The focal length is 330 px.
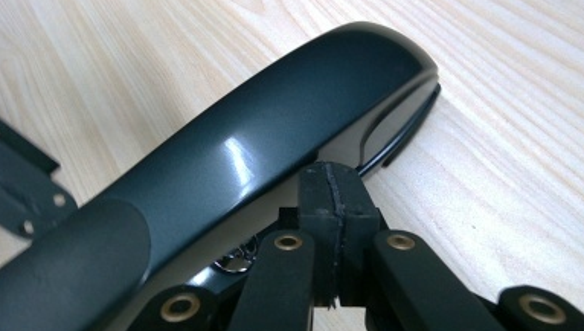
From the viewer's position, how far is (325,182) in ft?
0.289

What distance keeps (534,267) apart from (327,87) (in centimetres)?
13.2

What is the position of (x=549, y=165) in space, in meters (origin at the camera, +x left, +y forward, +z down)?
(-0.133, 0.168, 0.000)

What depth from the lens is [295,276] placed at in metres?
0.060

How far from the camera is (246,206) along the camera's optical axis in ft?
0.350

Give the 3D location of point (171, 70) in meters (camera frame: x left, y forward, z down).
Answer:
(0.079, 0.219, -0.062)

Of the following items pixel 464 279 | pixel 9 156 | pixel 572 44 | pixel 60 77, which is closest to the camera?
pixel 9 156

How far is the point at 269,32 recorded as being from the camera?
0.724 ft

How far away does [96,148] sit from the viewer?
20.6 cm

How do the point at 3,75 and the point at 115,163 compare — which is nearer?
the point at 115,163

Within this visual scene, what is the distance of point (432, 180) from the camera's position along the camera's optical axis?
0.173m

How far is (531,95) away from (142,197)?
0.666 ft

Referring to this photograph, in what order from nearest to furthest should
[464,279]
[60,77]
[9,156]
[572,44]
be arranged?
[9,156]
[464,279]
[572,44]
[60,77]

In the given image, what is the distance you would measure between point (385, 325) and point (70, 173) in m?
0.207

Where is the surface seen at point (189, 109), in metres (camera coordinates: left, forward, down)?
(0.064, 0.207, -0.035)

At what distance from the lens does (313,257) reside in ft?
0.217

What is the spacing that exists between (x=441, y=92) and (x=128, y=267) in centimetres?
17.8

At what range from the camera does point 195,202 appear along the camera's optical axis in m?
0.105

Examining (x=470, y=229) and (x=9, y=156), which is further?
(x=470, y=229)

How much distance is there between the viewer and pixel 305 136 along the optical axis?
0.108 meters

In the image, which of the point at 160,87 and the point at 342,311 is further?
the point at 160,87

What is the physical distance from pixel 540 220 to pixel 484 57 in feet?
0.322

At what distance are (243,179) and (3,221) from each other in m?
0.067
